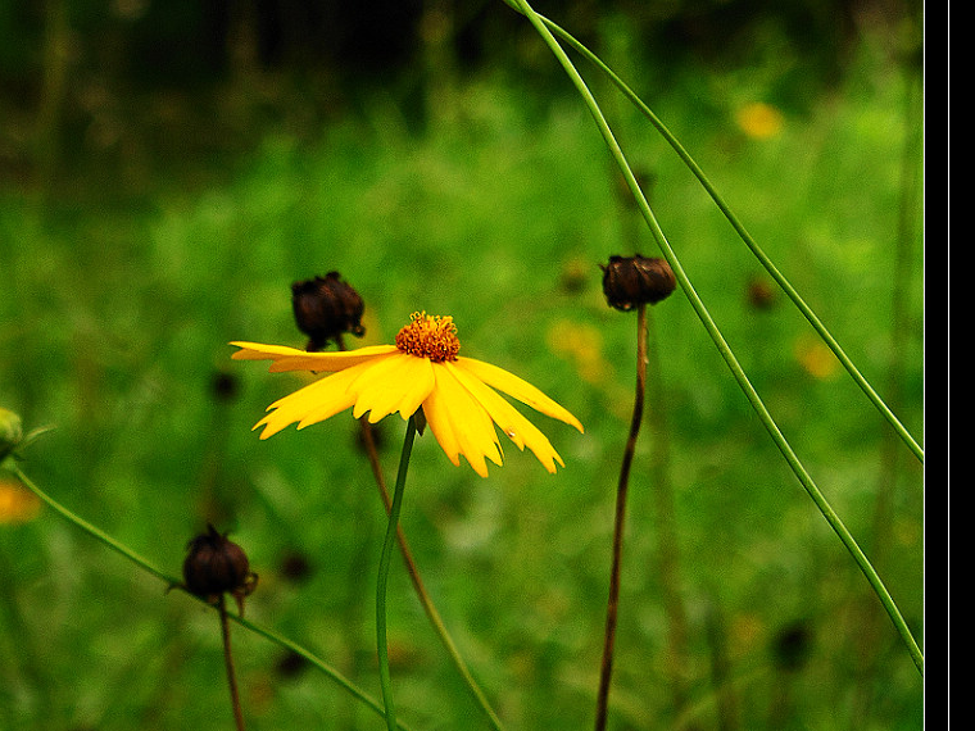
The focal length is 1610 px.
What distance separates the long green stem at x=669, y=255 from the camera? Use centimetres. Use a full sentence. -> The image puts the long green stem at x=669, y=255 at a depth of 23.1 cm.
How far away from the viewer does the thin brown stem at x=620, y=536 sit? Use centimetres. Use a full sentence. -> The camera sees the thin brown stem at x=620, y=536 at a depth of 26.1 cm.
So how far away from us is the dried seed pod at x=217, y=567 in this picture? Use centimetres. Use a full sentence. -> The image puts the dried seed pod at x=217, y=567 at a depth of 26.9 cm.
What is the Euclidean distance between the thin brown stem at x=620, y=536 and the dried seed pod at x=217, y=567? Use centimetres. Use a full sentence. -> The vector from the thin brown stem at x=620, y=536 to the dried seed pod at x=217, y=567 has a length of 6.7 cm.
